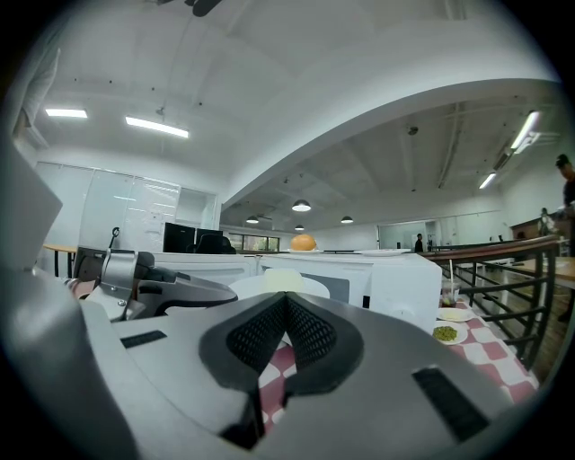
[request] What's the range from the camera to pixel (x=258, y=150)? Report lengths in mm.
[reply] Maybe 2163mm.
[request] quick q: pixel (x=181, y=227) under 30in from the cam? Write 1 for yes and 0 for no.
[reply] 0
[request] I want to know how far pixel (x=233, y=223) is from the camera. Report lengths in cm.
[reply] 514.5cm.
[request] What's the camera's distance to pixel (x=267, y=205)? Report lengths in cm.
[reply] About 547.4cm from the camera.
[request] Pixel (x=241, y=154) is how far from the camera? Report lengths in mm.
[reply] Maybe 2787mm.
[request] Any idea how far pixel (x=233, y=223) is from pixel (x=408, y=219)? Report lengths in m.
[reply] Close to 6.407m.
